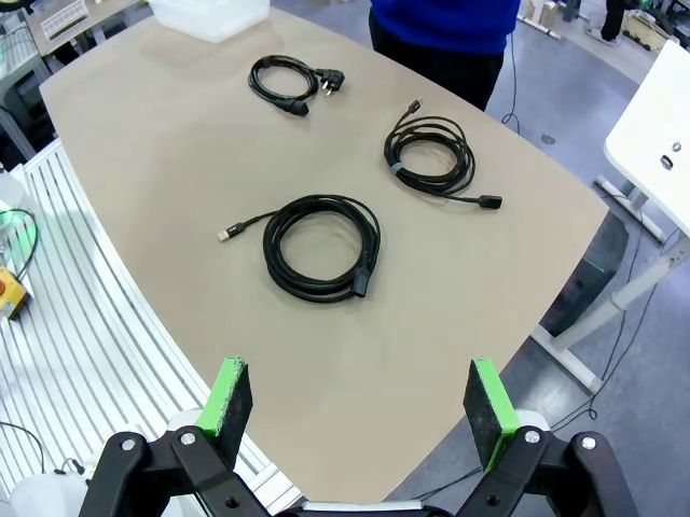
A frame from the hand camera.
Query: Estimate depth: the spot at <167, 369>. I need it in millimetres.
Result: Around 560 mm.
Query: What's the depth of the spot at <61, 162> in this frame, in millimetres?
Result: About 787 mm from the camera.
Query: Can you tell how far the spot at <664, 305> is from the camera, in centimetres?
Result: Looks like 133.6 cm.
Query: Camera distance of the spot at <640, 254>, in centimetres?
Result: I'd estimate 147.4 cm.
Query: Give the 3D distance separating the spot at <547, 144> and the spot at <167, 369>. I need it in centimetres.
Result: 199.3 cm or so.
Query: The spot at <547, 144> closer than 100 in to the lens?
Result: Yes
